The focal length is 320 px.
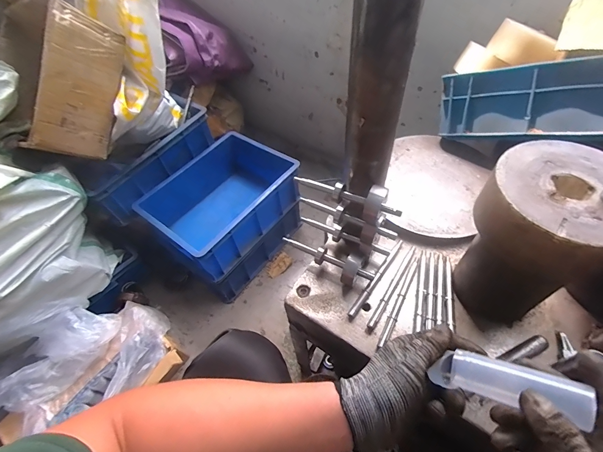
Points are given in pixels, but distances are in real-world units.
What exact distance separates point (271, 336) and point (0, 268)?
0.64 meters

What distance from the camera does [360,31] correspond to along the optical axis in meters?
0.31

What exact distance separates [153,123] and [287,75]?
54.9cm

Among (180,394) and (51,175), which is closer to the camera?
(180,394)

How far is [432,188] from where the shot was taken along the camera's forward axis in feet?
1.96

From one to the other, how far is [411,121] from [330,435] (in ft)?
3.08

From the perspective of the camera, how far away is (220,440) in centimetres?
31.0

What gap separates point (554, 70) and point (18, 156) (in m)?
1.02

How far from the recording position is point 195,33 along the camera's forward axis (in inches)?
36.22

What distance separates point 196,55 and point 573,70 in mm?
905

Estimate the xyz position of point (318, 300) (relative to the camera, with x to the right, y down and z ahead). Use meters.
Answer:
(0.027, 0.119, 0.505)

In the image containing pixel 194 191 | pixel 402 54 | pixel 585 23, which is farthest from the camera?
pixel 194 191

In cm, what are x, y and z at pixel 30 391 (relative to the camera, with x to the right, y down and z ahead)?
(-61.6, 37.7, 72.0)

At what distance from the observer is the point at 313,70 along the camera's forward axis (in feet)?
3.70

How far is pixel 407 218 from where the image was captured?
0.56m

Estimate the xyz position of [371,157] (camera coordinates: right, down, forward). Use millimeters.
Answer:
(93, -91, 421)

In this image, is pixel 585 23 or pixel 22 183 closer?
pixel 585 23

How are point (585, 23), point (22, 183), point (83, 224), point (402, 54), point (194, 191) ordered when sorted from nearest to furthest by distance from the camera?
point (402, 54) → point (585, 23) → point (22, 183) → point (83, 224) → point (194, 191)

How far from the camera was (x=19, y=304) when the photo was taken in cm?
71.7

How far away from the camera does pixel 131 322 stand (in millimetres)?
797

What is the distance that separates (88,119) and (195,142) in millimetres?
292

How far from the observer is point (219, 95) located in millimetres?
1214

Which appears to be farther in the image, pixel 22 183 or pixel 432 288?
pixel 22 183
